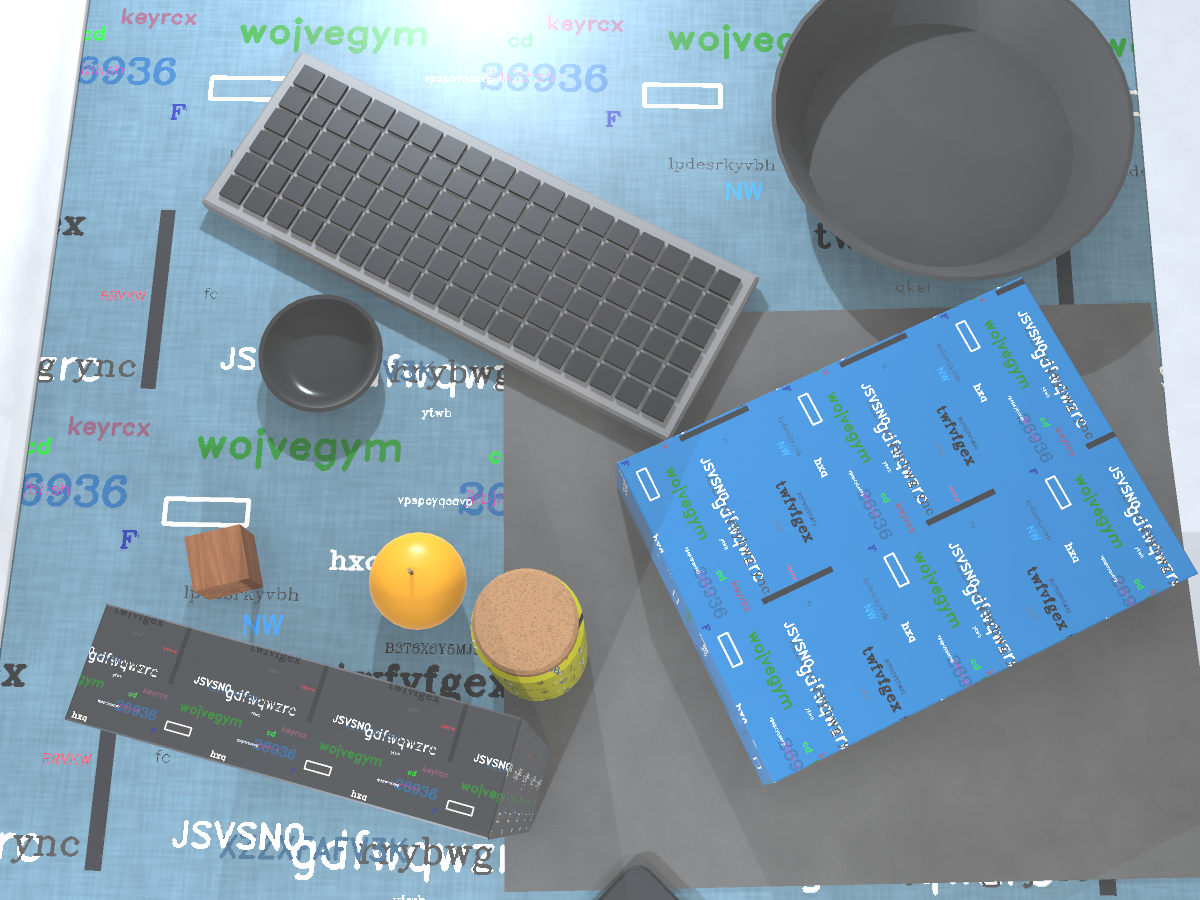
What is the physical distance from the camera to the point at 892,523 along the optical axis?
812 mm

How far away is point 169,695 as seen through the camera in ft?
1.867

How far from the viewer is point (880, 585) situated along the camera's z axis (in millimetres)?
802

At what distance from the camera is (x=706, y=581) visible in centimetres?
80.4

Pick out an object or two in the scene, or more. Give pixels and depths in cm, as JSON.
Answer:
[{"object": "cube", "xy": [223, 562], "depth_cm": 83.6}, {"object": "bowl", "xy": [320, 353], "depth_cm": 90.3}]

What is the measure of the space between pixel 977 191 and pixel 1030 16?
0.425ft

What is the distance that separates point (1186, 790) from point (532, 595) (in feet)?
1.406

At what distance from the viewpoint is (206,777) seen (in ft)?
2.745

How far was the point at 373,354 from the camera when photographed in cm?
89.4

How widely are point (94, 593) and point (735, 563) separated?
1.339ft

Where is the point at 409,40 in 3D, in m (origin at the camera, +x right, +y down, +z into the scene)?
(-0.136, -0.292, 0.969)

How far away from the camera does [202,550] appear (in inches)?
33.00

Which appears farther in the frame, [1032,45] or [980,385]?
[1032,45]

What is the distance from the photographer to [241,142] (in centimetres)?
93.4

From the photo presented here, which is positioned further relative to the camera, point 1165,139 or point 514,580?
point 1165,139

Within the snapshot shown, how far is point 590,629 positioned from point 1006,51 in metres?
0.501

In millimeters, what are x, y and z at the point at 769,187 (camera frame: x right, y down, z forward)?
(117, -181, 936)

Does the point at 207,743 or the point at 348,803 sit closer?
the point at 207,743
